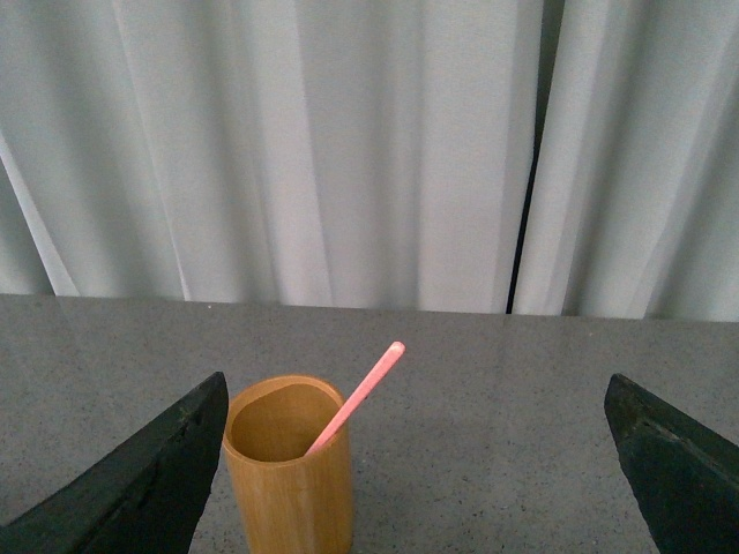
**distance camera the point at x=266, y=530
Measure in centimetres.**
Around 29.4 centimetres.

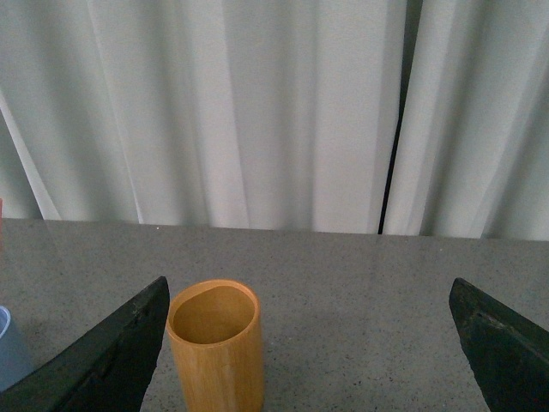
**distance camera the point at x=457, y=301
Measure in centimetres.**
Around 9.7 centimetres.

